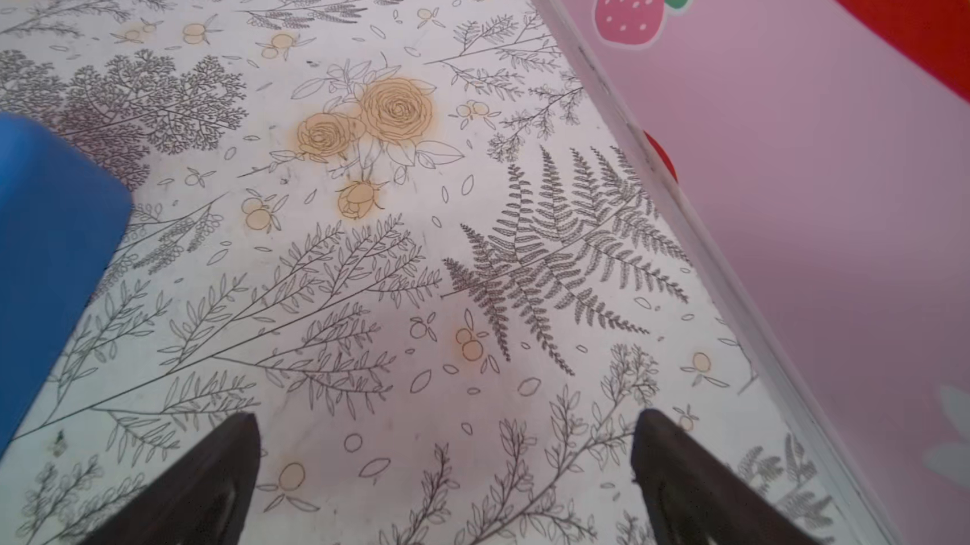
The horizontal offset in the image from the tool tip to the darker blue tape dispenser is 13.5 cm left.
The gripper's remaining advance to be level with the darker blue tape dispenser is 4.2 cm.
